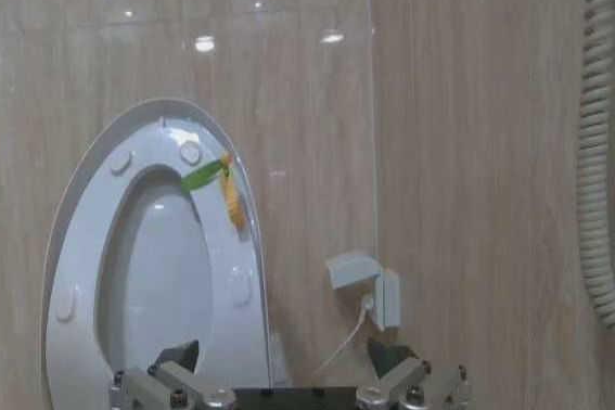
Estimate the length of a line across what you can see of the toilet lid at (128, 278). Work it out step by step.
Real size: about 37.0 cm
Opposite edges: (44, 285), (261, 268)
Apparent size = sqrt((261 - 44)^2 + (285 - 268)^2) = 218 px
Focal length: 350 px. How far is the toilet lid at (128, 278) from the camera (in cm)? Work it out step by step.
Distance = focal length * real size / apparent size = 350 * 37.0 / 218 = 59.4 cm
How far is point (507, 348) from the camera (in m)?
0.441
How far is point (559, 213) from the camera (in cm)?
35.7
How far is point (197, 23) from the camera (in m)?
0.902
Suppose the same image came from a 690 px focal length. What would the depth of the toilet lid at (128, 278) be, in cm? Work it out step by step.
Distance = focal length * real size / apparent size = 690 * 37.0 / 218 = 117.1 cm
